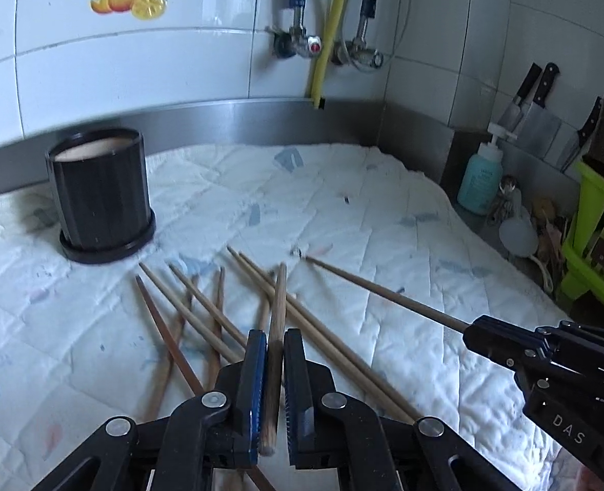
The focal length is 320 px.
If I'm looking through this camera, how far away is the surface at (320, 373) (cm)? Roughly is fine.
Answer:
10
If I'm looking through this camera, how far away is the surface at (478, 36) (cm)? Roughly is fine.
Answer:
44
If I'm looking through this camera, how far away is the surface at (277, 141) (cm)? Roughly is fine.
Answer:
49
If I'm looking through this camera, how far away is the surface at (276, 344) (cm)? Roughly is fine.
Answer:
13
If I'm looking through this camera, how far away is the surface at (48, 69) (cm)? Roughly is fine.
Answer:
24
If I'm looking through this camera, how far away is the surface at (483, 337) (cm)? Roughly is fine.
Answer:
16
